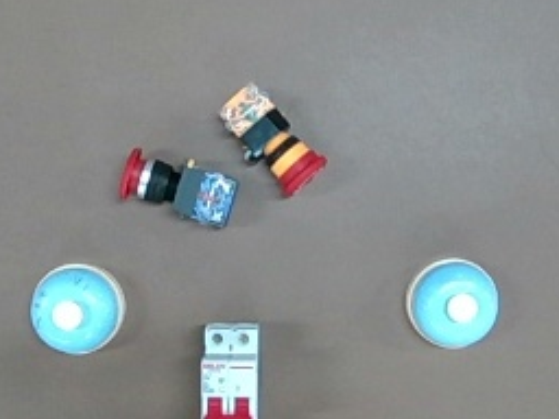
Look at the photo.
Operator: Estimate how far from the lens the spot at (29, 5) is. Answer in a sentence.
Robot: It's 60.1 centimeters away.
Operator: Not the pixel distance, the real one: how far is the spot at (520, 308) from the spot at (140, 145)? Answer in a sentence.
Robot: The distance is about 29.6 centimeters.
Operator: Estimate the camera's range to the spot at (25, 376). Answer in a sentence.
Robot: That's 60.6 centimeters.
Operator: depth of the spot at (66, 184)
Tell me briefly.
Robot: 60.3 centimeters.
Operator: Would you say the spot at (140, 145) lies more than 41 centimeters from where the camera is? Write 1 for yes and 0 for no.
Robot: 1
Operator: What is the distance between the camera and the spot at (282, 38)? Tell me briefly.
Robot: Roughly 60.0 centimeters.
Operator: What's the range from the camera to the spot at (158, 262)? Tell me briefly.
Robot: Depth: 60.4 centimeters.
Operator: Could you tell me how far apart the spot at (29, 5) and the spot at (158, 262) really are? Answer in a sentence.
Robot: I get 20.3 centimeters.
